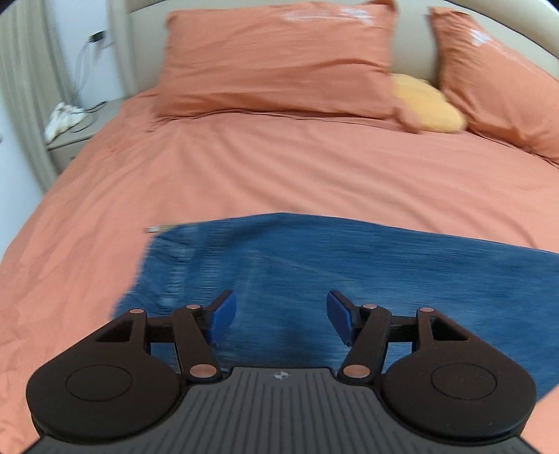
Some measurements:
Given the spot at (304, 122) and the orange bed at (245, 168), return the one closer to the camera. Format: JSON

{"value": "orange bed at (245, 168)"}

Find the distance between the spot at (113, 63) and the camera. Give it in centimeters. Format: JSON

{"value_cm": 81.1}

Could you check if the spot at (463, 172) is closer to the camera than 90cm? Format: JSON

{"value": true}

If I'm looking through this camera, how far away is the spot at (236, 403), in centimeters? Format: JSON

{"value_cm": 4.9}

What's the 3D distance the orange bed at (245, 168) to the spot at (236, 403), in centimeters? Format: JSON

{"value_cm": 42.5}

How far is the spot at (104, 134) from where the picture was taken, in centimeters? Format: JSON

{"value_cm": 61.6}

